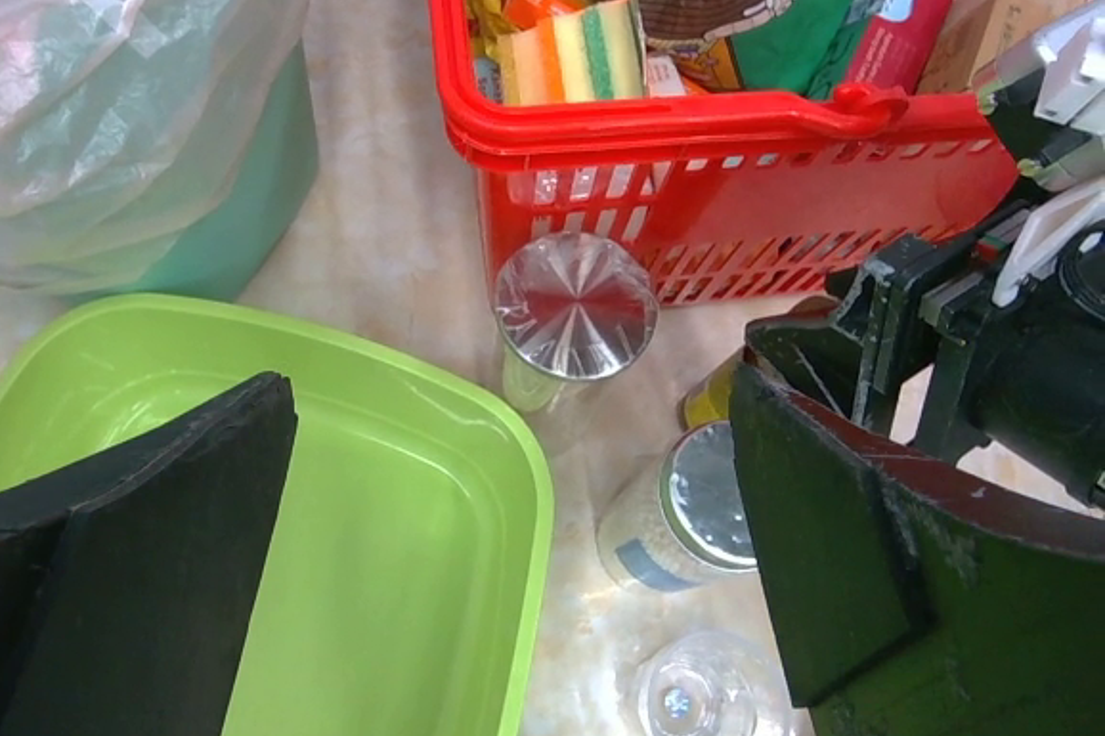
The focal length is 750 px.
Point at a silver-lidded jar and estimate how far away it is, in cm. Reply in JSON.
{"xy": [576, 308], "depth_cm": 31.1}
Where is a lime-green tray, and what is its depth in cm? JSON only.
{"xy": [398, 606], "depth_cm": 39.4}
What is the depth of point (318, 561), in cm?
40.1
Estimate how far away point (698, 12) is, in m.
0.407
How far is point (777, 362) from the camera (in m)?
0.321
